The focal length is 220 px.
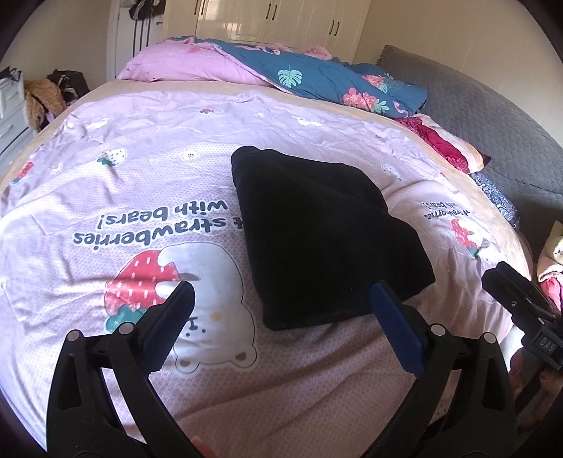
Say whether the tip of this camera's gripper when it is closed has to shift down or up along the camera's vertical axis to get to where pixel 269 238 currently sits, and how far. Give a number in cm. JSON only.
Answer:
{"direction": "up", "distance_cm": 2.2}

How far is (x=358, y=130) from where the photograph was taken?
59.9 centimetres

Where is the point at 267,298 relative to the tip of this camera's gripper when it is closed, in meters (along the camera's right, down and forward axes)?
(-0.011, 0.027, 0.045)

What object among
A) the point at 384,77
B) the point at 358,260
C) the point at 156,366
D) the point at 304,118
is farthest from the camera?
the point at 384,77

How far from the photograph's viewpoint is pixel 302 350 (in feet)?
0.549

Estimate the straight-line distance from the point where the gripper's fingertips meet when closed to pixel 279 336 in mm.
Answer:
80

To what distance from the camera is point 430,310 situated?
0.677 feet

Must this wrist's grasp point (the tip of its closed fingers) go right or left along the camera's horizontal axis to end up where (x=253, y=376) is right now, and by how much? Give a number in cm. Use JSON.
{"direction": "left", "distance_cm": 2.2}

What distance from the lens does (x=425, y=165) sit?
0.544 metres

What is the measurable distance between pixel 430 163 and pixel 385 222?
1.809 ft

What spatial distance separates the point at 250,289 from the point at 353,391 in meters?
0.143

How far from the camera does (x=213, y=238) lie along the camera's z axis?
0.246 metres

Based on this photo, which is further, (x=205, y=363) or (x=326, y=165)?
(x=326, y=165)

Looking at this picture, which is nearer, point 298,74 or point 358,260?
point 358,260

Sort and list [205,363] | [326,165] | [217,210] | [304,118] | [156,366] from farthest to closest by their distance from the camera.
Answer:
[304,118] → [326,165] → [217,210] → [205,363] → [156,366]

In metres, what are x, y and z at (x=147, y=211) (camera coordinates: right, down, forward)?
(-0.175, -0.017, 0.244)

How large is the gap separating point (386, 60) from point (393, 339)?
7.528 feet

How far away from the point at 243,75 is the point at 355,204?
37.85 inches

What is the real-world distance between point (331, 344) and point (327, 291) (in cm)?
5.4

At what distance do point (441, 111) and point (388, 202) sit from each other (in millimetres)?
1393

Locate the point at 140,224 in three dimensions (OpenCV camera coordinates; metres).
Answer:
(-0.175, 0.000, 0.229)

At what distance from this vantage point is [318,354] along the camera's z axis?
166 millimetres

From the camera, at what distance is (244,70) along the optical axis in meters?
0.841

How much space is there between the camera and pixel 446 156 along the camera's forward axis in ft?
2.714

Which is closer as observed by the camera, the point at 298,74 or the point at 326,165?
the point at 326,165

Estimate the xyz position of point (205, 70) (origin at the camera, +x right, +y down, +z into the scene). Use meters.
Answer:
(-0.371, -0.751, 0.816)

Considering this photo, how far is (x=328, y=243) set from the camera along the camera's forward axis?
7.88 inches
